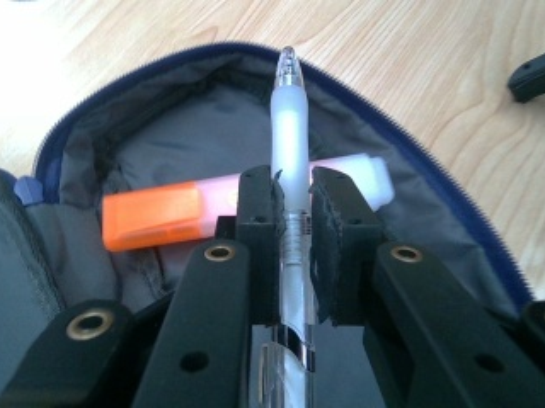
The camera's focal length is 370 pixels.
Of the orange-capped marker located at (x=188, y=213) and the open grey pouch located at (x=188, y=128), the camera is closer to the orange-capped marker.
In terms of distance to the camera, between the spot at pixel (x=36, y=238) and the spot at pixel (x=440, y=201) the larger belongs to the spot at pixel (x=440, y=201).
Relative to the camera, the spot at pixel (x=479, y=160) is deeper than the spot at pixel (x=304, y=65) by 3.0 cm.
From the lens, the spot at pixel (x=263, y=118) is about 18.4 cm away.
